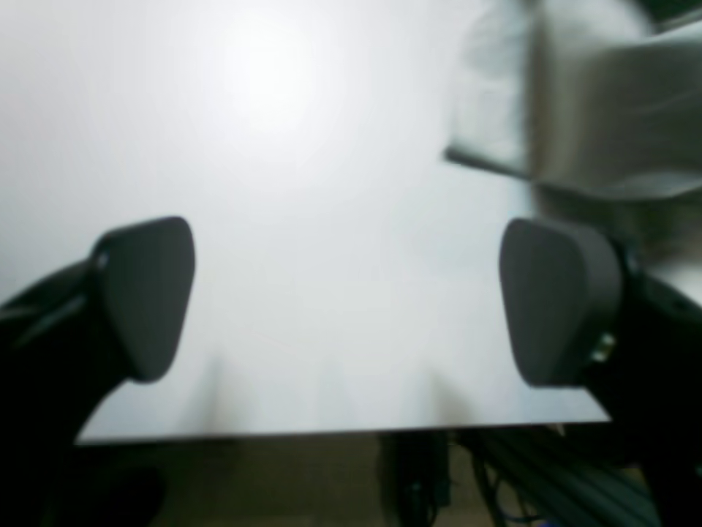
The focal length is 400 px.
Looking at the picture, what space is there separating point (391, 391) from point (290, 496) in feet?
2.923

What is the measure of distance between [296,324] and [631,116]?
179 millimetres

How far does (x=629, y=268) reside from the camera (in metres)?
0.064

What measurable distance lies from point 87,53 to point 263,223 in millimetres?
115

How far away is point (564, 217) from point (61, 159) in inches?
10.03

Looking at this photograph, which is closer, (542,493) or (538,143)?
(538,143)

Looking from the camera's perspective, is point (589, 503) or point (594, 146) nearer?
point (594, 146)

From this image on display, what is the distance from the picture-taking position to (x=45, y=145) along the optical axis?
0.606 feet

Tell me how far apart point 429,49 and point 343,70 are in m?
0.047

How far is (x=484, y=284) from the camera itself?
0.211 m

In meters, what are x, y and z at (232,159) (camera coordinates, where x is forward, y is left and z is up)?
(0.195, 0.058, 0.051)

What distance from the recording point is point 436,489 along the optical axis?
919mm

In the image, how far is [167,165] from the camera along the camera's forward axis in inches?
7.54

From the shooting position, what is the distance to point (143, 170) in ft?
0.624

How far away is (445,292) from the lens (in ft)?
0.685

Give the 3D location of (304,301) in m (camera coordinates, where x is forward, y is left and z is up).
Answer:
(0.200, 0.023, -0.019)

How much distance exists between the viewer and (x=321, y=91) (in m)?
0.201

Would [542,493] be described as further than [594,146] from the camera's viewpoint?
Yes

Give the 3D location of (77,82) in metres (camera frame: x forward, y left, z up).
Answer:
(0.187, 0.129, 0.085)

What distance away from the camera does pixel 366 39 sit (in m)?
0.204

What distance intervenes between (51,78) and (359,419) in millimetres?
222
